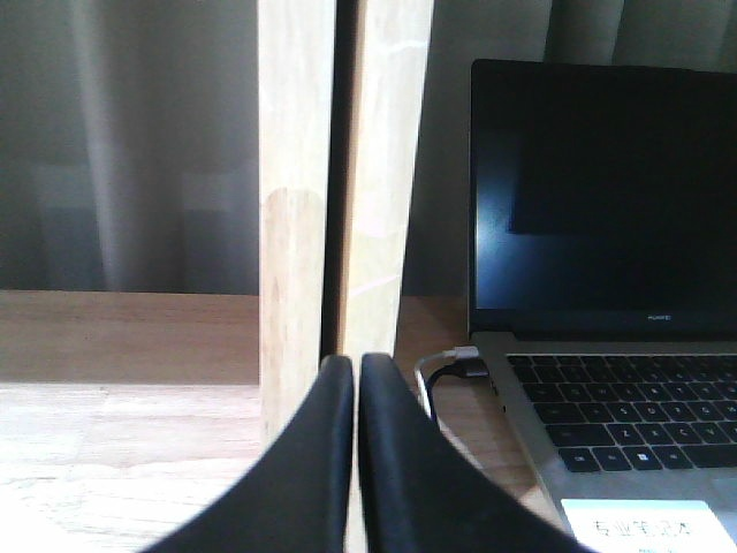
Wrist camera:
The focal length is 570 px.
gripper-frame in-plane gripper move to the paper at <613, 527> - right 13.2 cm, down 16.2 cm
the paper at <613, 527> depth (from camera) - 28.7 cm
